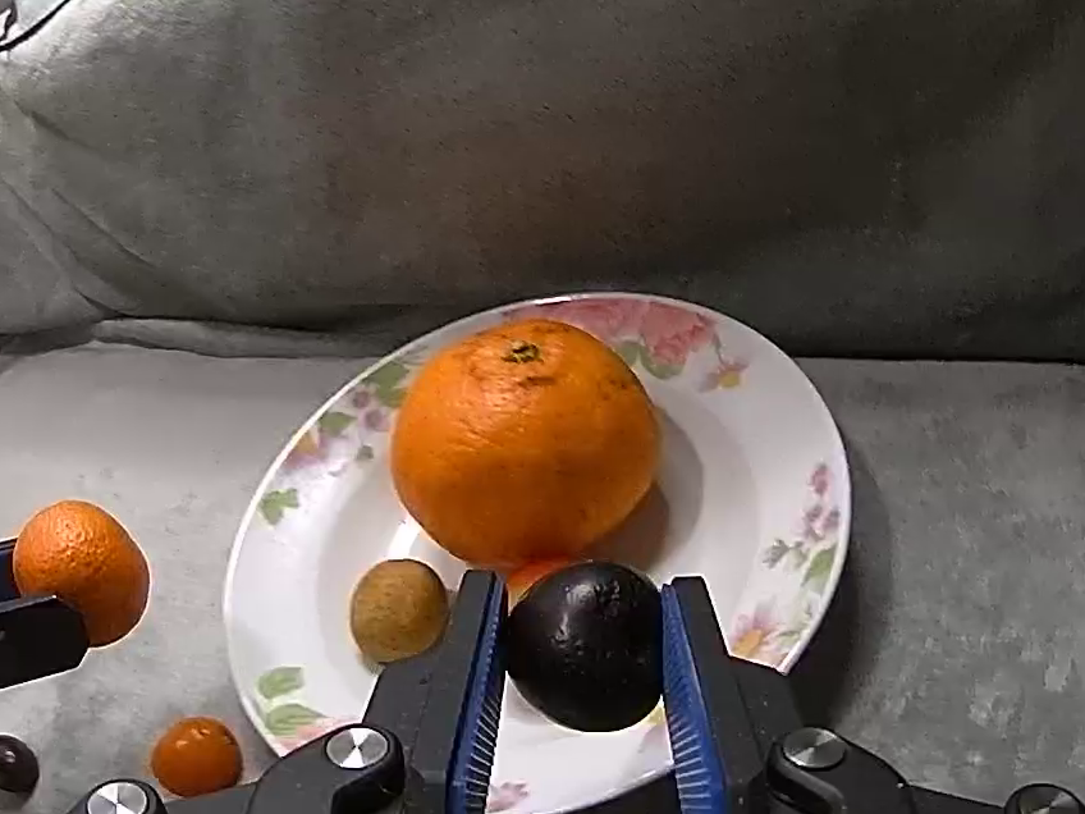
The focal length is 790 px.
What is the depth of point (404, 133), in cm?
24.2
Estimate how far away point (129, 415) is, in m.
0.359
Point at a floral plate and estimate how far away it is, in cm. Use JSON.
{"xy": [749, 506], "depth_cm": 20.9}
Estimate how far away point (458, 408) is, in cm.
20.1
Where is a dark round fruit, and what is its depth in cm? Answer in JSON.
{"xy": [585, 627], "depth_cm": 11.1}
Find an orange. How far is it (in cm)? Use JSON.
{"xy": [529, 437], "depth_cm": 19.4}
